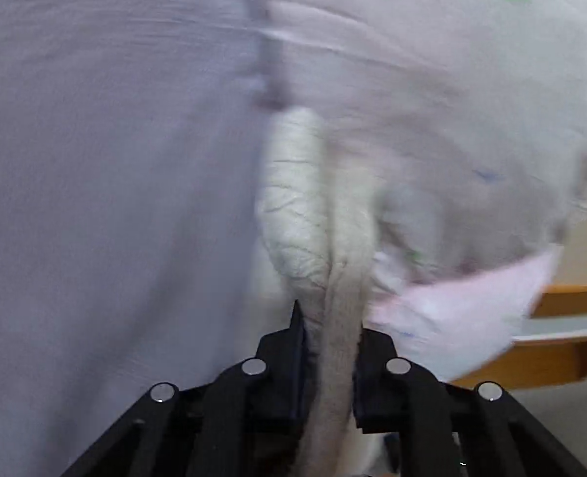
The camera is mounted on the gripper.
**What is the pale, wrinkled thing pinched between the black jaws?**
It is a bunched-up fold of fabric.

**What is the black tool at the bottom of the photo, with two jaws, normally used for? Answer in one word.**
Gripping

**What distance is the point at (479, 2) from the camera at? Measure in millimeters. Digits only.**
92

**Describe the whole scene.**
A black gripper with silver round fasteners is holding a bunched-up piece of pale fabric. A large grey cloth fills the left side, and pale, crumpled fabric with a pinkish part lies to the right. A brownish-orange surface shows at the right edge, and the picture is rather blurry.

